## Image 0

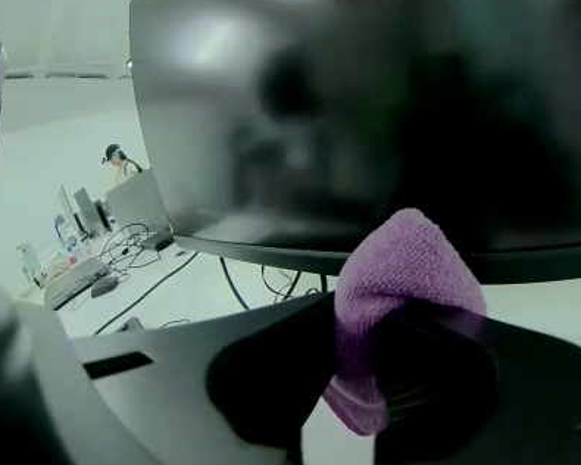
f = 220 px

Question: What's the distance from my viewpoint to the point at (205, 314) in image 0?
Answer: 15.2 inches.

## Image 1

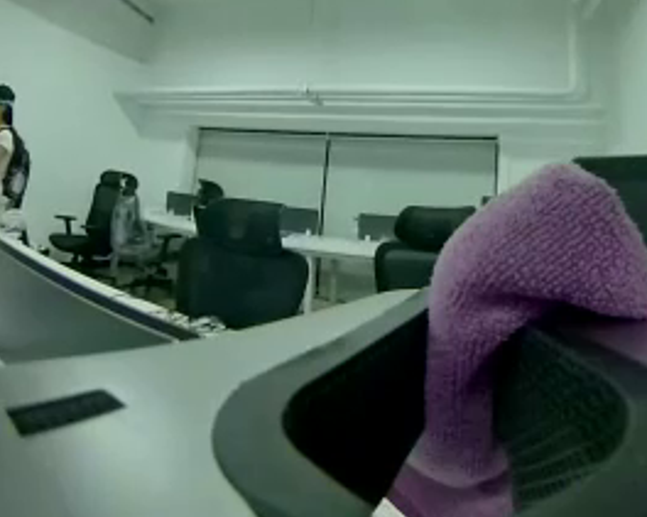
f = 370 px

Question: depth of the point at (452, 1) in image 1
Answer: 108.8 inches.

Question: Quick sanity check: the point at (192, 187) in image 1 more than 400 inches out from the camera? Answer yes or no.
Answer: No.

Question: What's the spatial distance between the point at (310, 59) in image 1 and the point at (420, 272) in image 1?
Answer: 114.2 inches.

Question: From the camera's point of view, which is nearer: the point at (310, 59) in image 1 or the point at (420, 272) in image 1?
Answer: The point at (420, 272) in image 1.

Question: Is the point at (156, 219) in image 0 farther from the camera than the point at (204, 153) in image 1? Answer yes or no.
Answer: No.

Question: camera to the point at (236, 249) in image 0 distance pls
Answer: 8.7 inches.

